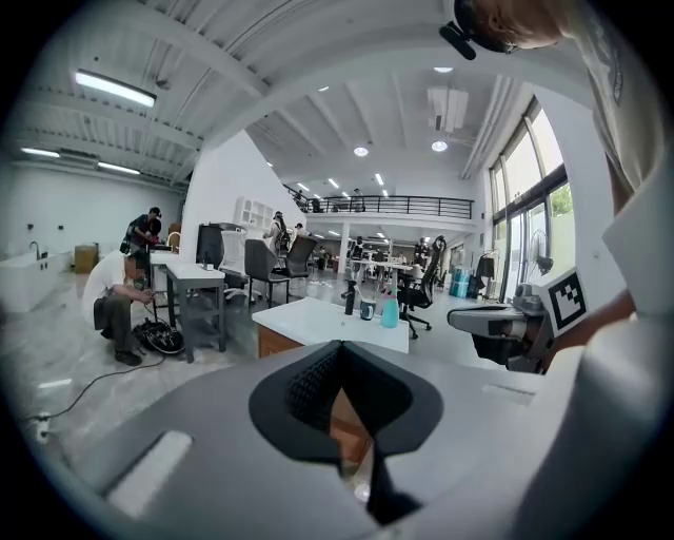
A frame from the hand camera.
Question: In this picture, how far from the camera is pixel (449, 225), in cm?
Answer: 506.5 cm or so.

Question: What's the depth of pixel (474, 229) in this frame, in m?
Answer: 4.609 m, roughly.

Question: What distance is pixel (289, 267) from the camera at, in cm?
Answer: It's 196.3 cm away.

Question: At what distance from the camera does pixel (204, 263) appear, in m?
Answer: I'd estimate 1.270 m.

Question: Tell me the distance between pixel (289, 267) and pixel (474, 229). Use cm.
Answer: The distance is about 624.2 cm.

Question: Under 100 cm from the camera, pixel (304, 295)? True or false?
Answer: False.

